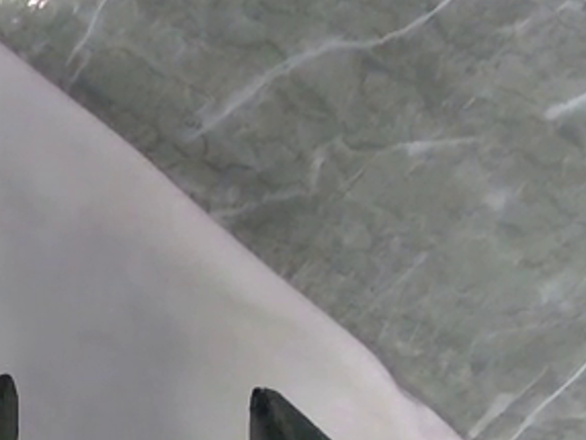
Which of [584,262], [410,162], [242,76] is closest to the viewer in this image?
[242,76]

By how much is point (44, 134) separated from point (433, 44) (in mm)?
103

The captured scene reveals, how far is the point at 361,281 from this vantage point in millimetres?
227

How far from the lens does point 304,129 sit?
0.692 feet

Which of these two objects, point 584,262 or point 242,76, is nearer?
point 242,76

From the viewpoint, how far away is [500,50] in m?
0.23

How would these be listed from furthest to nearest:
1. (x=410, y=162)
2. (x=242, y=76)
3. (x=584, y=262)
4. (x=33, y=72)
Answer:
(x=584, y=262) > (x=410, y=162) > (x=242, y=76) > (x=33, y=72)

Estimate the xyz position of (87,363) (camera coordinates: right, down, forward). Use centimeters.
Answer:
(-5.3, 3.7, 19.9)

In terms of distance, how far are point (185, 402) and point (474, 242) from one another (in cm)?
9.4

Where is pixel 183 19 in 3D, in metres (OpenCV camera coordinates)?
(-0.026, -0.047, 0.193)

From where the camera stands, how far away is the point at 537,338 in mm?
256

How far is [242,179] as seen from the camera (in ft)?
0.68

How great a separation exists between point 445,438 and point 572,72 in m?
0.11

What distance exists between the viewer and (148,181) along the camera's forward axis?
0.20m

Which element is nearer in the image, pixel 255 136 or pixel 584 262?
pixel 255 136

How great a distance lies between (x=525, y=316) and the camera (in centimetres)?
25.3

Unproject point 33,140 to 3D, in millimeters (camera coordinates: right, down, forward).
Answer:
(-60, -19, 183)

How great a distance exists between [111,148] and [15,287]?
41 mm

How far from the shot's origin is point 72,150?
0.19 meters

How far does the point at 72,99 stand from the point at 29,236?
0.112 feet

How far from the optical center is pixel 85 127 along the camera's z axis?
0.19 m

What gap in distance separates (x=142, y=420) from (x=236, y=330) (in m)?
0.04

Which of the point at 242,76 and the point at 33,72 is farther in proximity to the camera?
the point at 242,76
